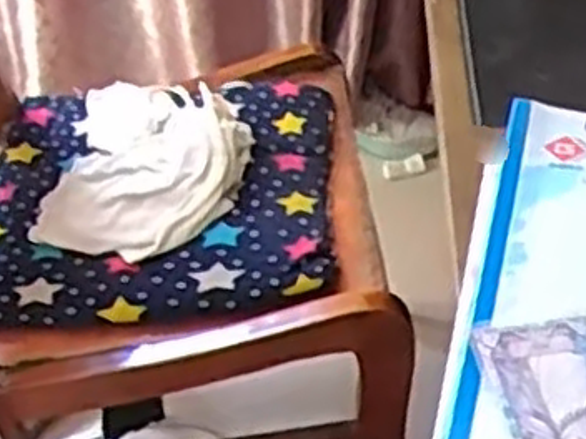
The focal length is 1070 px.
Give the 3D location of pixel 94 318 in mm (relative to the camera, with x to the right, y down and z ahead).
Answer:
(-195, 97, 1064)

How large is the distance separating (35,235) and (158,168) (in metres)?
0.146

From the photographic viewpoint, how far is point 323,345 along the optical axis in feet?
3.407

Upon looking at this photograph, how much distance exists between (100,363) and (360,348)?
25.4 cm

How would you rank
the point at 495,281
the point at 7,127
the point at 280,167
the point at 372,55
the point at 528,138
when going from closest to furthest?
the point at 495,281 < the point at 528,138 < the point at 280,167 < the point at 7,127 < the point at 372,55

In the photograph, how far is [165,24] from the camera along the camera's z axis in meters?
1.856

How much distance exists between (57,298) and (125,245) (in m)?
0.085

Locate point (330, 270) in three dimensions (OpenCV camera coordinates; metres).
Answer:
(0.037, 0.050, 1.048)

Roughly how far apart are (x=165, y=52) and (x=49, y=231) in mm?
807

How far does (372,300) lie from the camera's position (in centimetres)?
102.0

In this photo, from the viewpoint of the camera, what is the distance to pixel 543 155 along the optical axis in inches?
21.56

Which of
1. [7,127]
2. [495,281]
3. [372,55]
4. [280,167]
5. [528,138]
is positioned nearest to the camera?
[495,281]

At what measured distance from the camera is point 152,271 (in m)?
1.071

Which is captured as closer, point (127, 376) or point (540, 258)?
point (540, 258)

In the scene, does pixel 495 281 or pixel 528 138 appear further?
pixel 528 138

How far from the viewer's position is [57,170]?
1.223 m

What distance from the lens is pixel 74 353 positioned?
3.411ft

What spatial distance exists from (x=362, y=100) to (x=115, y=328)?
2.892ft

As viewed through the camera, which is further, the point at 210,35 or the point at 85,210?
the point at 210,35

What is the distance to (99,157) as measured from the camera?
1.209 meters

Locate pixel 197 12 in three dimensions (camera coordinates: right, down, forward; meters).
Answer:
(-0.162, -0.351, 1.814)

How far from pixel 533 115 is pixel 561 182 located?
5.4cm

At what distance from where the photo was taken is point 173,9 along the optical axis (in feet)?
5.946
